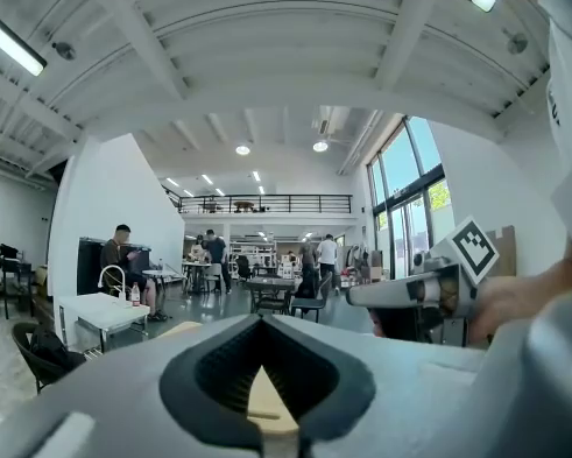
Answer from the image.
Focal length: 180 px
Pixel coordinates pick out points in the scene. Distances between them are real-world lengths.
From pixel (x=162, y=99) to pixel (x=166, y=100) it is 0.06m.
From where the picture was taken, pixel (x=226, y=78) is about 1.29m away.
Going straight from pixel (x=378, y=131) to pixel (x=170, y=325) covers 6.56m.
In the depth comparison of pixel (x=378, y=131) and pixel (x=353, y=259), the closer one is pixel (x=378, y=131).
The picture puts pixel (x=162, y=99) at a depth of 1.27m.
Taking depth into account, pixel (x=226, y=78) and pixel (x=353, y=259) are 6.07m apart.
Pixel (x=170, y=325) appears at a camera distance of 1.86m.
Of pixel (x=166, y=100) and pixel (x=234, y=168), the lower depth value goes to pixel (x=166, y=100).
